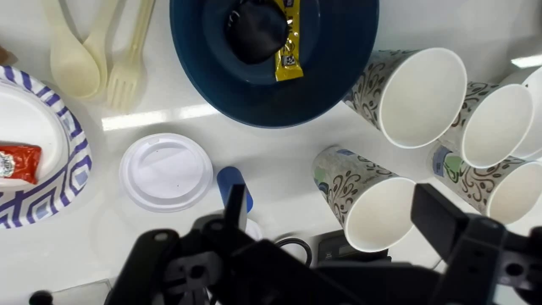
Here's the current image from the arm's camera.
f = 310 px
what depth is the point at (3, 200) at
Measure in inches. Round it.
11 in.
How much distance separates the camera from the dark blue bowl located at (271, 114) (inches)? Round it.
12 in.
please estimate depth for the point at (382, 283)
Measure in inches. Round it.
3 in.
